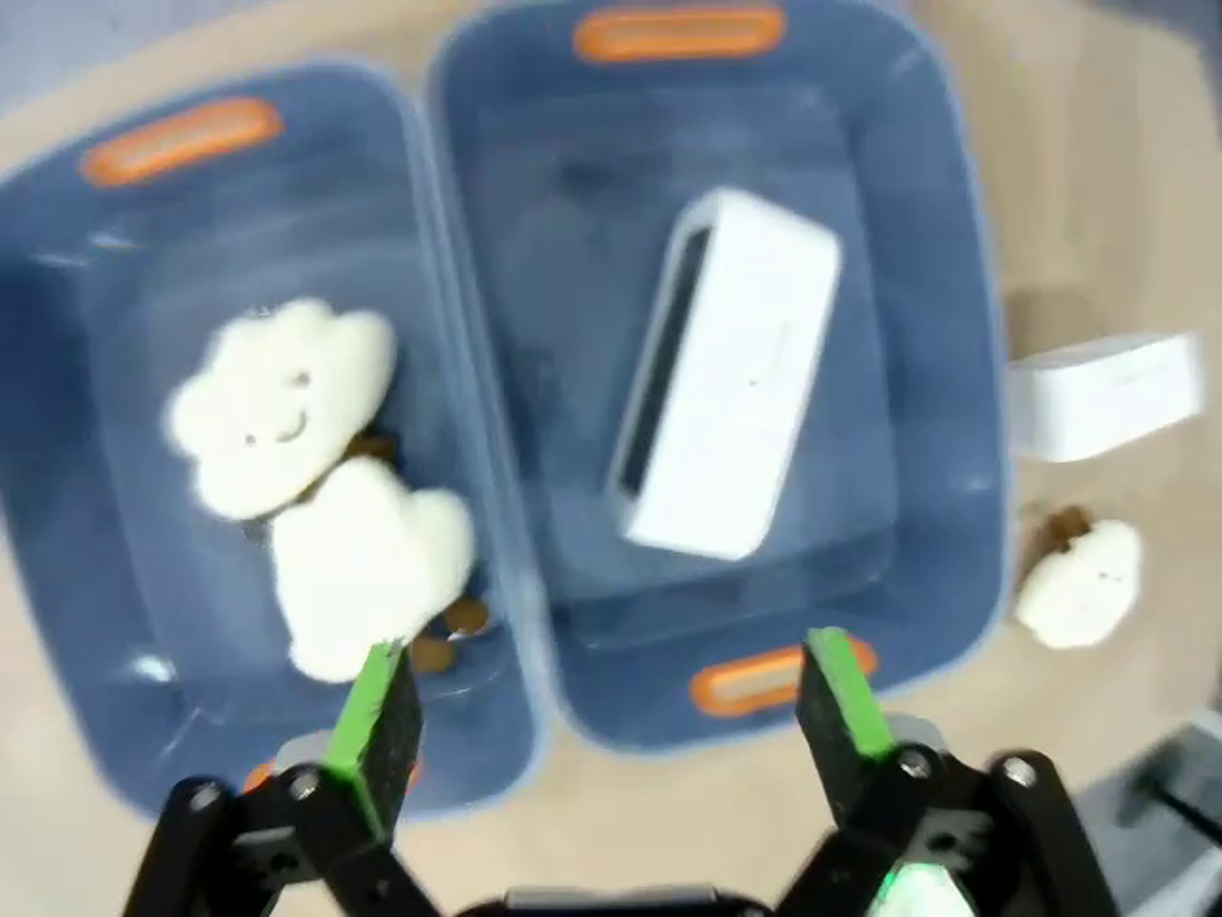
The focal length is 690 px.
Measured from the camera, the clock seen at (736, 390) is 24.3 centimetres away.
